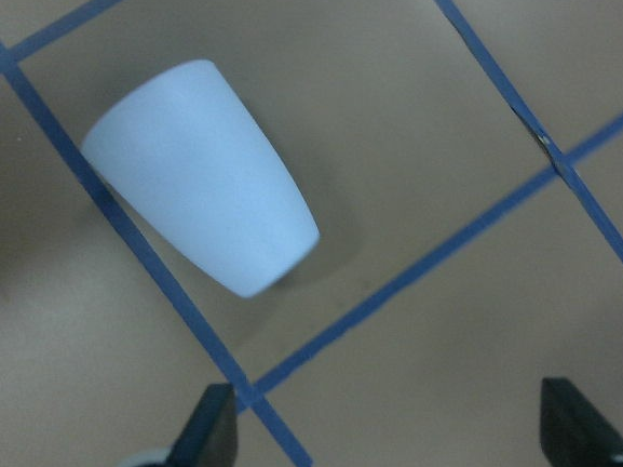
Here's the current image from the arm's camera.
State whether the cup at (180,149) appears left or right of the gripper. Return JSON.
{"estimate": "left"}
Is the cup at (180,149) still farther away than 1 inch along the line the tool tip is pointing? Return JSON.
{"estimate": true}
